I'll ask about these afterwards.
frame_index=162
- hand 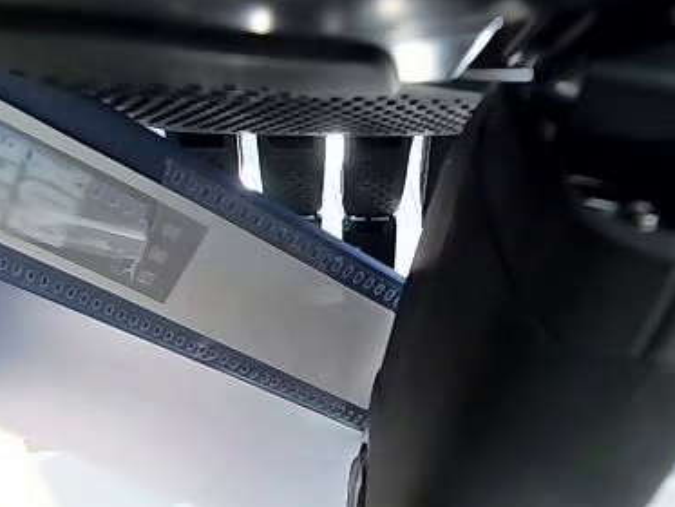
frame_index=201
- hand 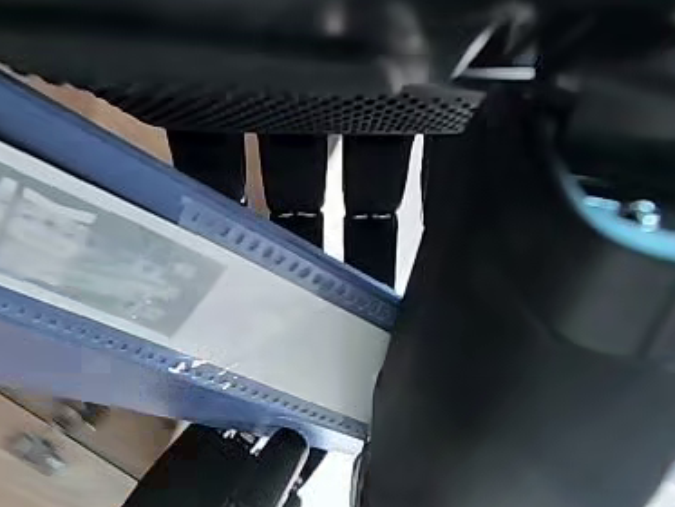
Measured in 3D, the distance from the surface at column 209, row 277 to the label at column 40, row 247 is 24 millimetres.
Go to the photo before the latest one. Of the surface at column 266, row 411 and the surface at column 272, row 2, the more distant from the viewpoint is the surface at column 266, row 411.
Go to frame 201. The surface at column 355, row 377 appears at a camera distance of 105 millimetres.
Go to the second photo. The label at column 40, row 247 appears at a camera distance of 75 millimetres.
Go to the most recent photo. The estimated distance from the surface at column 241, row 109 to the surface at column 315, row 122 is 12 millimetres.
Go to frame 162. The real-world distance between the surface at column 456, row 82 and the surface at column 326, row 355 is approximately 62 millimetres.
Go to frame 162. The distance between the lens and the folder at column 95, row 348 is 113 millimetres.
